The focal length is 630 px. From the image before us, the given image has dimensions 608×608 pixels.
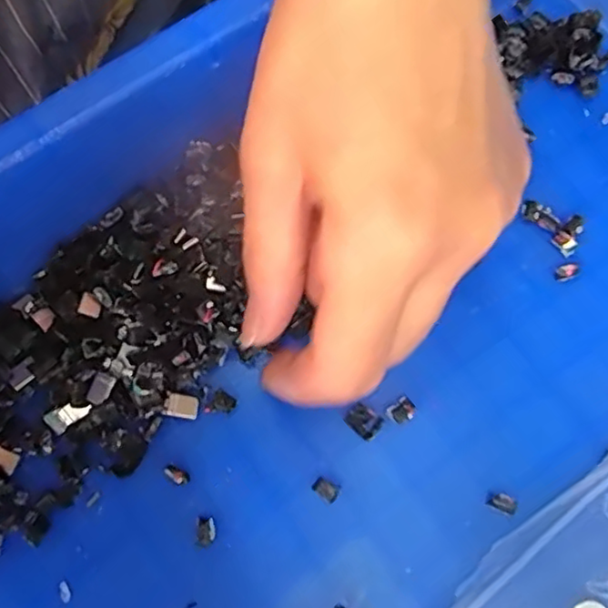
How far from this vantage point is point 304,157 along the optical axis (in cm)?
14.2

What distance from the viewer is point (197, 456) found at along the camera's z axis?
0.215m

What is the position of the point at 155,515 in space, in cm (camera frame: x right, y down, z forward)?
(-4.9, 7.0, 20.9)

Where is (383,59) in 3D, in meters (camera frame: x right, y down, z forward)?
(0.017, -0.053, 0.136)

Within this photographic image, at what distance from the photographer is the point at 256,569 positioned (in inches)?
8.07

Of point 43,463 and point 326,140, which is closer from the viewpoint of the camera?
point 326,140

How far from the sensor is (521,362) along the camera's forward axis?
22.6 centimetres

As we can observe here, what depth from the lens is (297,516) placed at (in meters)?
0.211

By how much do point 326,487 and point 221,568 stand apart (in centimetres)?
4.2

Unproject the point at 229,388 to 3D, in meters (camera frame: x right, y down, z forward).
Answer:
(-0.026, 0.029, 0.221)

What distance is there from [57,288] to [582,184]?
19.7 centimetres

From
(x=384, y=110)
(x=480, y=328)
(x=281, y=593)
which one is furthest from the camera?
(x=480, y=328)

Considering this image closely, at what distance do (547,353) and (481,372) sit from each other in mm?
25

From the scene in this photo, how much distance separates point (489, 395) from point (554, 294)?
1.79 inches

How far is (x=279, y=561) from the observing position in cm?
20.7

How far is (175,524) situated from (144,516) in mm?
11

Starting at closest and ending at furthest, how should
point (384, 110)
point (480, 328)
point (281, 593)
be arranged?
point (384, 110) < point (281, 593) < point (480, 328)

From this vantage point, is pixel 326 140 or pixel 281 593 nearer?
pixel 326 140

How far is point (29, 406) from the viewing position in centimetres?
21.7

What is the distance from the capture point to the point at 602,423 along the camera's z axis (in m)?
0.218

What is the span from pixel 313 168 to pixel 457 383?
0.112m

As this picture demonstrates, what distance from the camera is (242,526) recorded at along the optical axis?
0.210 meters

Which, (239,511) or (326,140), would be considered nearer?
(326,140)
